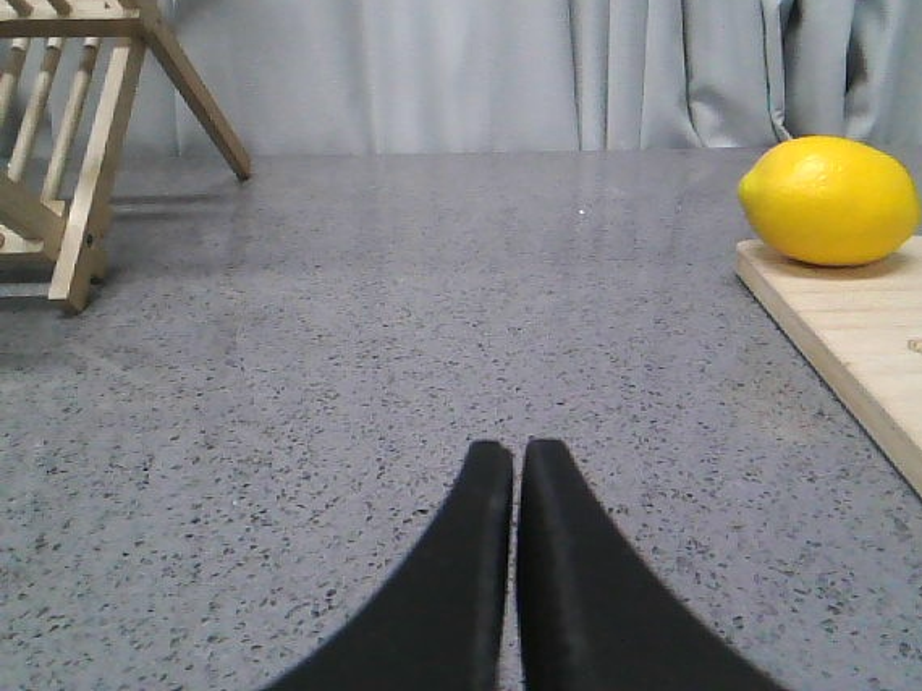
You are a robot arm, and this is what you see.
- jaw tips to the yellow lemon forward along the gripper's pointing direction: 264 mm.
- the yellow lemon side relative to gripper (left/right): Right.
